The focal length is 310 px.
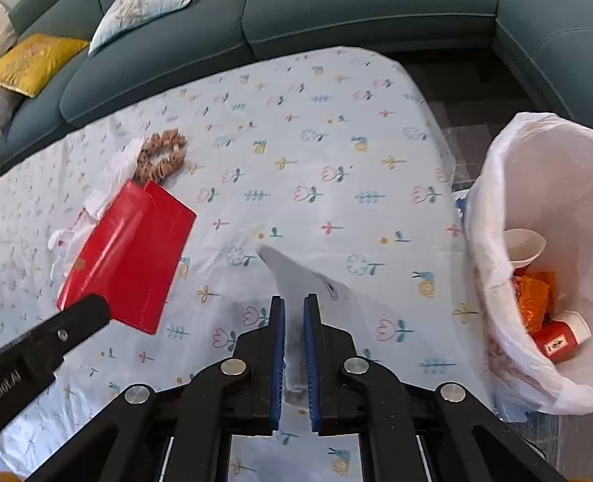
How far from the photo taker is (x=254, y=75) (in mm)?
362

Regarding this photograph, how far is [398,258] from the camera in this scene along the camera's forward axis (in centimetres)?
21.7

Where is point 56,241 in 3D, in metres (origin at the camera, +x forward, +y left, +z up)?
(0.230, 0.226, -0.002)

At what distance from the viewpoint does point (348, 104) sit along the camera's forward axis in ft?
0.973

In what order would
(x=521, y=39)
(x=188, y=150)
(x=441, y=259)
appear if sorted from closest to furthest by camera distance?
(x=441, y=259) < (x=188, y=150) < (x=521, y=39)

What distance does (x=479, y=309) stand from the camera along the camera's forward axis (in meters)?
0.185

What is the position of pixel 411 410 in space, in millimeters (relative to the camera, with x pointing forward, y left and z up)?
(67, -29, -43)

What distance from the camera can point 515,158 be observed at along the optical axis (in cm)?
21.5

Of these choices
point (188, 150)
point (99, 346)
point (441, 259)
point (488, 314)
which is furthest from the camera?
point (188, 150)

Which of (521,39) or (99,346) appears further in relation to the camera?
(521,39)

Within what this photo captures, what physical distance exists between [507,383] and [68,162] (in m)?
0.631

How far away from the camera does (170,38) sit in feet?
2.203

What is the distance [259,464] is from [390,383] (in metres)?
0.165

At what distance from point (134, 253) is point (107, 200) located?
0.459 feet

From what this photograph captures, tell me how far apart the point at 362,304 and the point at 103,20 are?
3.929 ft

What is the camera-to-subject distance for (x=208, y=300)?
0.240m

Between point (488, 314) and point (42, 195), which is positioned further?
point (42, 195)

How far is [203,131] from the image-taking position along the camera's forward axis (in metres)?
0.334

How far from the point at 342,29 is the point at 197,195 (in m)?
0.629

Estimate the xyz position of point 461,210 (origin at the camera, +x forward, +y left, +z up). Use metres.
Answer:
(0.228, -0.134, 0.024)

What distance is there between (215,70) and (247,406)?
0.869 metres

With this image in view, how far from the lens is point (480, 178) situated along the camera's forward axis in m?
0.199

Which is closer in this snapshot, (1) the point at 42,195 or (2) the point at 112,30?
(1) the point at 42,195
